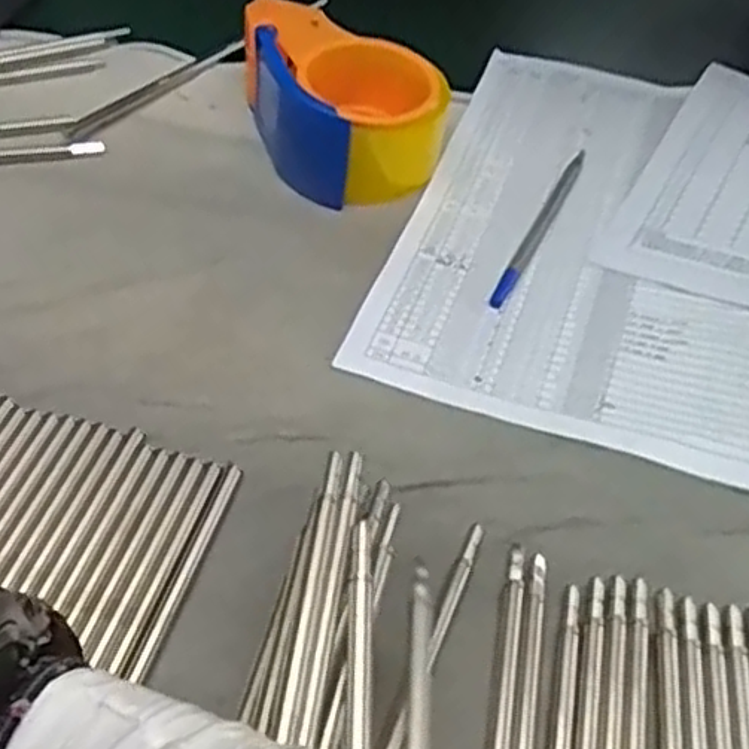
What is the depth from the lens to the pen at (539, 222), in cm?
47.9
